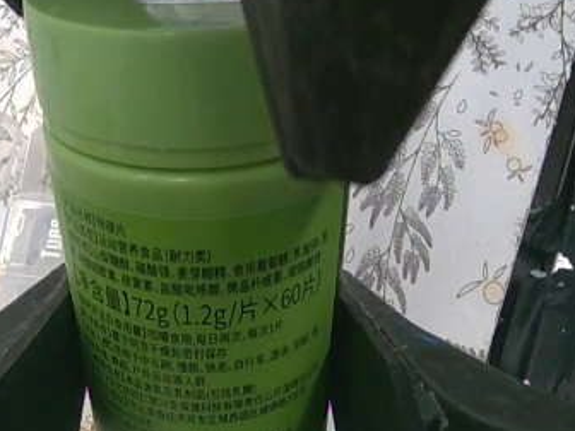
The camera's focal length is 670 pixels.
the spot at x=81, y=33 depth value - 8 cm.
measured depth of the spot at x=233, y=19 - 8 cm.
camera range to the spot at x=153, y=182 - 9 cm.
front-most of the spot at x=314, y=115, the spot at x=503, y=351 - The spot at x=314, y=115.
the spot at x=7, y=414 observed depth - 9 cm.
